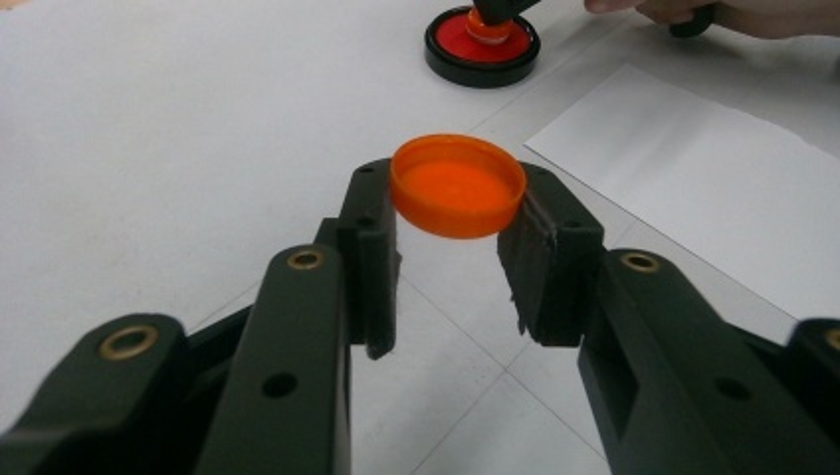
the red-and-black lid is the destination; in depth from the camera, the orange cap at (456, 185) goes farther
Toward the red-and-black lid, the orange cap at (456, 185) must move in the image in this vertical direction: up.
